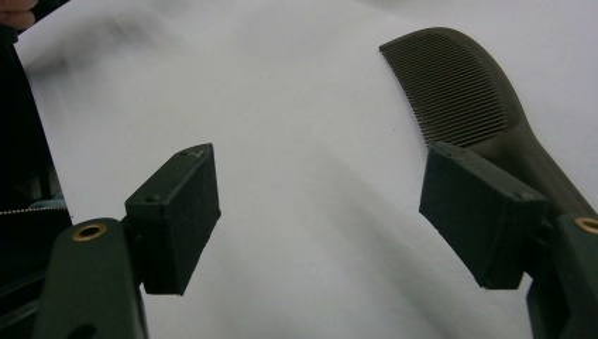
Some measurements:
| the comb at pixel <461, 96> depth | 6.5 inches |
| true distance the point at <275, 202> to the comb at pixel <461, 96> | 4.6 inches |
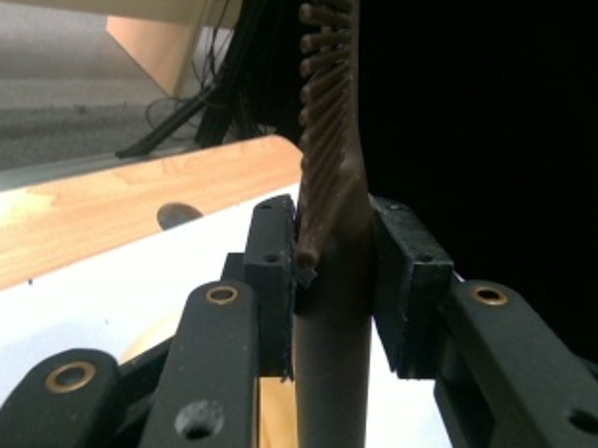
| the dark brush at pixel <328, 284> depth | 3.6 inches |
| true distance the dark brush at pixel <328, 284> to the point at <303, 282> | 0.2 inches |
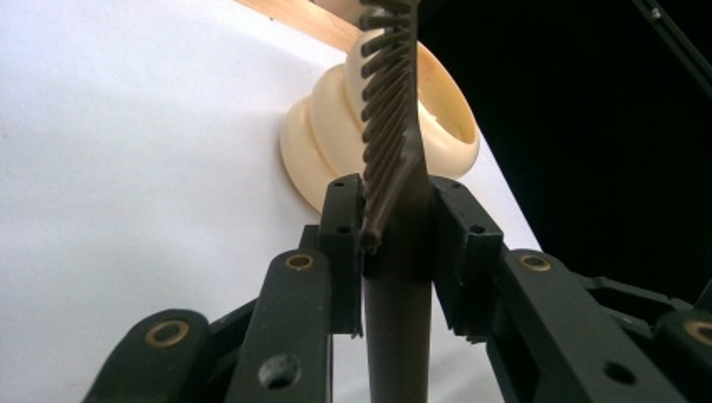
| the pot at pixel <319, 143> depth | 8.4 inches |
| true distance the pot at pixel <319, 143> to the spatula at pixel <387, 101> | 5.1 inches |
